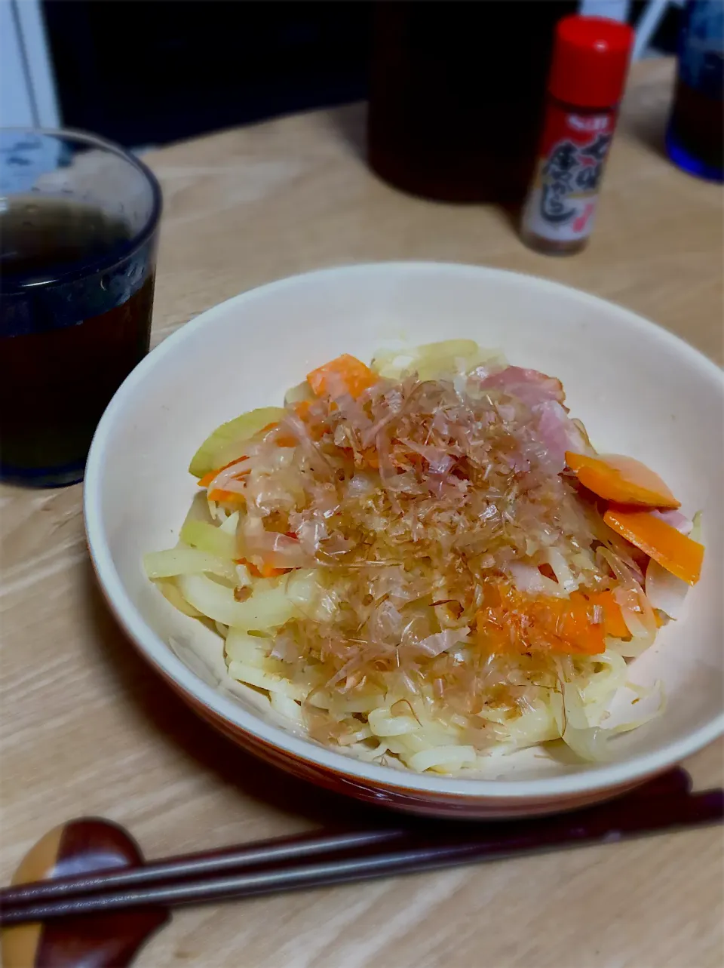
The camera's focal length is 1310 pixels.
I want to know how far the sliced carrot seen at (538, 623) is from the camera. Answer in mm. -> 328
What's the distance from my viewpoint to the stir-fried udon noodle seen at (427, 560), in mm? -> 336
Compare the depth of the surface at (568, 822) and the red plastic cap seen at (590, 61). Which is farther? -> red plastic cap seen at (590, 61)
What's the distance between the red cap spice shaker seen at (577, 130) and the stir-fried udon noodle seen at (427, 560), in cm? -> 19.1
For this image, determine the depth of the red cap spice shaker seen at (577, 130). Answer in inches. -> 17.8
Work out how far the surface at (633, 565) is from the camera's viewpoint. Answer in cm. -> 34.9
